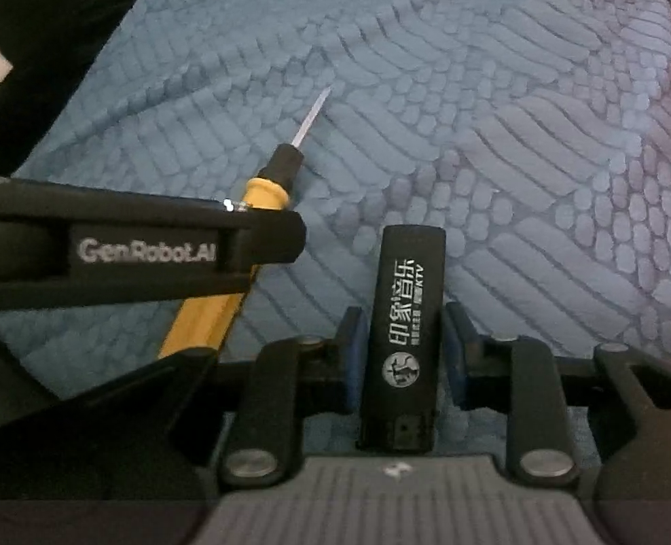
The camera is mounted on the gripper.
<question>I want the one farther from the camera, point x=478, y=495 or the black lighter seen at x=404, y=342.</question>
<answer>black lighter seen at x=404, y=342</answer>
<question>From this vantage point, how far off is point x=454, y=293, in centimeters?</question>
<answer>18.9</answer>
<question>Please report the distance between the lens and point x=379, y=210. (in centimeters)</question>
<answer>21.5</answer>
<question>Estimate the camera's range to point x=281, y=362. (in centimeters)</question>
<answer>8.9</answer>
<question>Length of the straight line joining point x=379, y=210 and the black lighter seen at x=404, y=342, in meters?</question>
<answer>0.096</answer>
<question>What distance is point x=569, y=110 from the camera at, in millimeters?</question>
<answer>220</answer>
